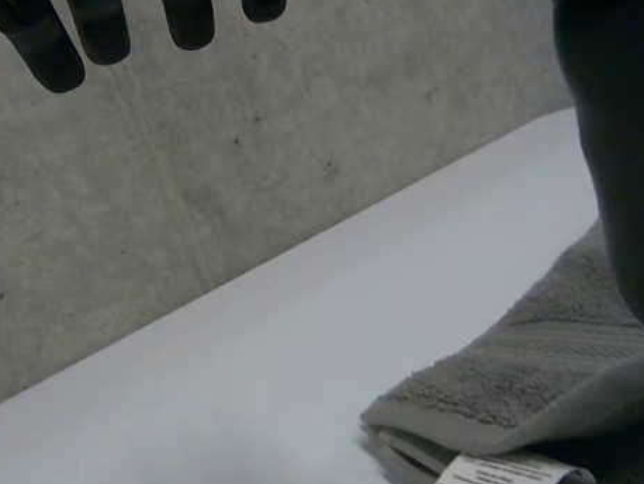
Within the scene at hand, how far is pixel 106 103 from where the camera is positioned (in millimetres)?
582

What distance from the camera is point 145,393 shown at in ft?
1.461

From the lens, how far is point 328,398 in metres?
0.349

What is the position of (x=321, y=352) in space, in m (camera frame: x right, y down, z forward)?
(-0.001, 0.081, 0.408)

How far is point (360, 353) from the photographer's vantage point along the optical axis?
0.388 metres

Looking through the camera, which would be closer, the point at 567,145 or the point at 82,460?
the point at 82,460

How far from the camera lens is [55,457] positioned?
391mm

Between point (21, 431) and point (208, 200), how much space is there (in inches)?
12.32

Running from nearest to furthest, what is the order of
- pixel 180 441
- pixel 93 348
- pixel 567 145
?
pixel 180 441 < pixel 93 348 < pixel 567 145

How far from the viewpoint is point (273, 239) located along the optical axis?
0.701 m

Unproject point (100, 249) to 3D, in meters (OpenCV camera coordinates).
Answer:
(-0.243, 0.009, 0.590)

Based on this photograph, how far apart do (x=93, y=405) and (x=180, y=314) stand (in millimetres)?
169

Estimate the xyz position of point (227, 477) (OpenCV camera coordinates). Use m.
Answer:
(-0.053, 0.131, 0.305)

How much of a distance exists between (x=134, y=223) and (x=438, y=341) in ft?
1.253

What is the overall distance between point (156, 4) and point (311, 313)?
15.36 inches

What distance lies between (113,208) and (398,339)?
36.5cm

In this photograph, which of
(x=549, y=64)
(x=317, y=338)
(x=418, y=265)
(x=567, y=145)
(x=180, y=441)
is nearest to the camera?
(x=180, y=441)

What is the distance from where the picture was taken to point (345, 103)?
74.3 cm

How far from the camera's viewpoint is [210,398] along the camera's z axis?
399 millimetres

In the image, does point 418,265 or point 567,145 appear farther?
point 567,145

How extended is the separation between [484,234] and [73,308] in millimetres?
429

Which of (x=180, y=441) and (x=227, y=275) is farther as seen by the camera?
(x=227, y=275)

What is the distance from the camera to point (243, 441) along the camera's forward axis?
334 millimetres
